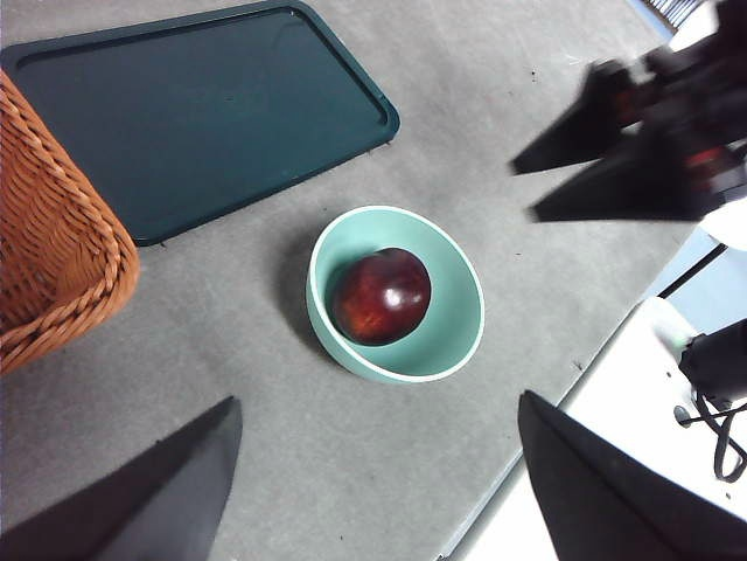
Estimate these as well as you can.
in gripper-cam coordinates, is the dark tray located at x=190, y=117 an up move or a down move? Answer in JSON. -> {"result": "up"}
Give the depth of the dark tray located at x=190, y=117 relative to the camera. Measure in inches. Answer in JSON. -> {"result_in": 15.2}
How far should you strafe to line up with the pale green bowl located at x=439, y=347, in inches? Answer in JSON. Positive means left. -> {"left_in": -1.5}
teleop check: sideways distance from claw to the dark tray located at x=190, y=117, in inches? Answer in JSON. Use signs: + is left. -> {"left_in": 5.5}
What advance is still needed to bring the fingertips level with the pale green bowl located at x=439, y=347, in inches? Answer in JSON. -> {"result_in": 8.3}
